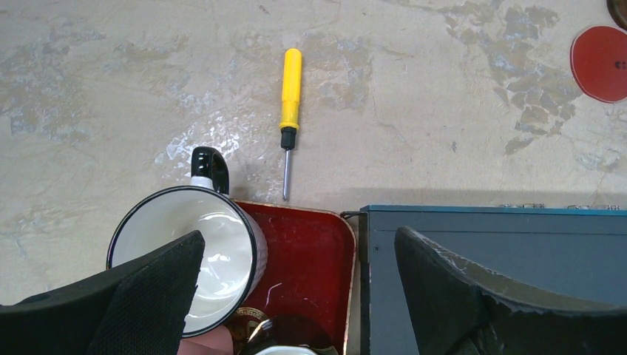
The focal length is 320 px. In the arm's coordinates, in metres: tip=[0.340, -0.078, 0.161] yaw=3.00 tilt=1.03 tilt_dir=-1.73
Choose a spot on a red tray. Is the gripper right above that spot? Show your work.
Red tray: pixel (305, 284)
Where the gripper would land: (302, 240)
Offset right in the image ~ 0.003 m
Offset up in the image ~ -0.039 m
Image right, in the arm's axes = (cos(yaw), sin(yaw)) = (cos(3.00), sin(3.00)) = (-0.990, 0.141)
Image up, in the arm's axes = (-sin(yaw), cos(yaw)) = (-0.141, -0.990)
Move = offset right * image right + offset up * image up = 0.003 * (-0.990, 0.141) + (-0.039) * (-0.141, -0.990) = (0.003, 0.039) m
Goal = tip + move = (0.340, -0.078) + (0.003, 0.039) = (0.343, -0.039) m
Distance to move = sqrt(0.003**2 + 0.039**2) = 0.039 m
Lined up (within 0.02 m)? 0.039 >= 0.02, so no
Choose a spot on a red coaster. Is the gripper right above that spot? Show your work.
Red coaster: pixel (600, 46)
Where the gripper would land: (302, 240)
Offset right in the image ~ 0.315 m
Offset up in the image ~ 0.206 m
Image right, in the arm's axes = (cos(yaw), sin(yaw)) = (cos(3.00), sin(3.00)) = (-0.990, 0.141)
Image up, in the arm's axes = (-sin(yaw), cos(yaw)) = (-0.141, -0.990)
Move = offset right * image right + offset up * image up = 0.315 * (-0.990, 0.141) + 0.206 * (-0.141, -0.990) = (-0.341, -0.160) m
Goal = tip + move = (0.340, -0.078) + (-0.341, -0.160) = (-0.001, -0.238) m
Distance to move = sqrt((-0.341)**2 + (-0.160)**2) = 0.377 m
Lined up (within 0.02 m)? 0.377 >= 0.02, so no
